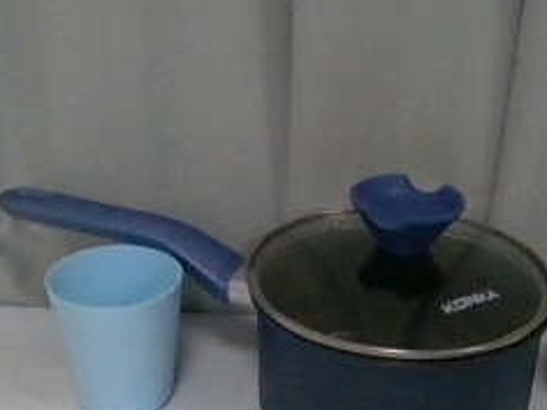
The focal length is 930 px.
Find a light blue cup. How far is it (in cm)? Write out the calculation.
Location: (133, 376)
Endpoints: (61, 332), (177, 332)
Apparent size = 177 - 61 = 116 px
Physical size ≈ 6.5 cm
Depth = focal length * physical size / apparent size = 930 * 6.5 / 116 = 52.1 cm
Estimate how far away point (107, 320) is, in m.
0.50
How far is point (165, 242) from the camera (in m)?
0.56
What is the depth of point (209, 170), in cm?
57.6
